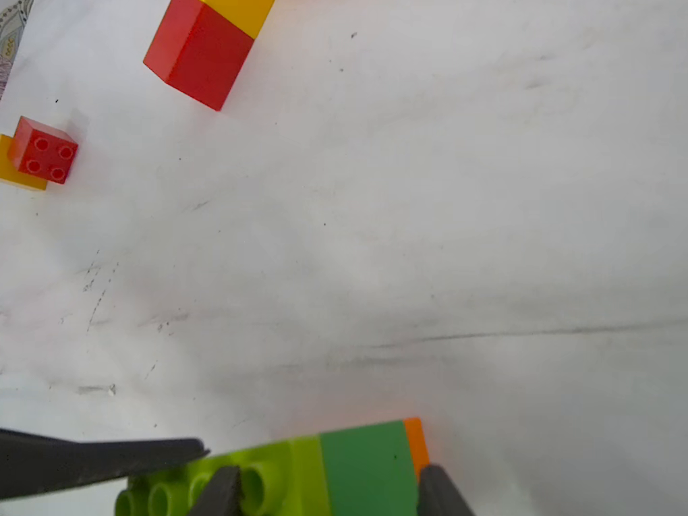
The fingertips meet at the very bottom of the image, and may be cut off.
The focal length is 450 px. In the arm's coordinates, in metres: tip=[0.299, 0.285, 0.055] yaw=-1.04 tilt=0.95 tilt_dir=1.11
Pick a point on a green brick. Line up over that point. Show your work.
Green brick: at (365, 454)
Where the gripper would land: (333, 500)
Offset right in the image ≈ 0.002 m
Offset up in the image ≈ 0.007 m
Image right, in the arm's axes = (cos(yaw), sin(yaw)) = (cos(-1.04), sin(-1.04)) = (0.506, -0.862)
Image up, in the arm's axes = (-sin(yaw), cos(yaw)) = (0.862, 0.506)
Move = offset right × image right + offset up × image up = 0.002 × (0.506, -0.862) + 0.007 × (0.862, 0.506) = (0.007, 0.002) m
New position = tip + move = (0.299, 0.285) + (0.007, 0.002) = (0.306, 0.287) m
Distance to move = √(0.007² + 0.002²) = 0.007 m
Already lined up (within 0.02 m)? 0.007 < 0.02, so yes
